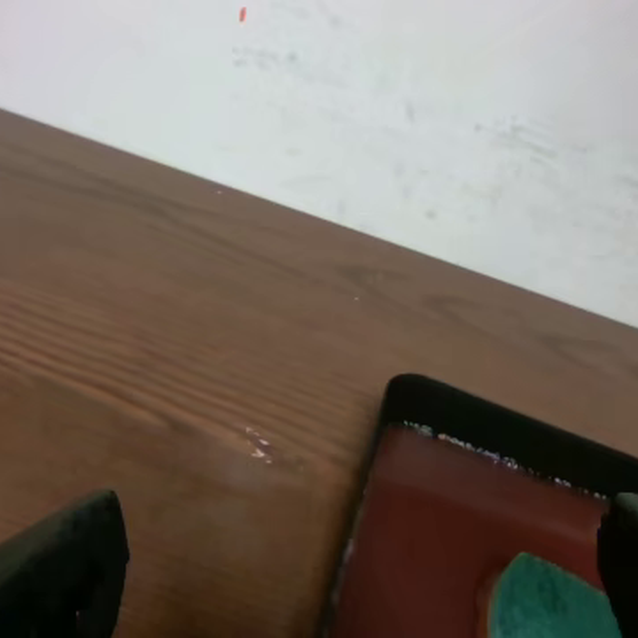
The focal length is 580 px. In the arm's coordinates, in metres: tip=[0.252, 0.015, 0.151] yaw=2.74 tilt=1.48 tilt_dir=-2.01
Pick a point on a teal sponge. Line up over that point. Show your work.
Teal sponge: pixel (546, 605)
Going straight down, the gripper lands: below the picture
Offset right in the picture ≈ 0.129 m
Offset up in the picture ≈ 0.086 m
Picture right, in the arm's axes = (cos(yaw), sin(yaw)) = (cos(2.74), sin(2.74)) = (-0.920, 0.391)
Picture up, in the arm's axes = (-sin(yaw), cos(yaw)) = (-0.391, -0.920)
Move = offset right × picture right + offset up × picture up = 0.129 × (-0.920, 0.391) + 0.086 × (-0.391, -0.920) = (-0.152, -0.029) m
Goal = tip + move = (0.252, 0.015) + (-0.152, -0.029) = (0.100, -0.014) m
Length of the move = √((-0.152)² + (-0.029)²) = 0.155 m
Lined up before moving (within 0.02 m)? 0.155 ≥ 0.02, so no
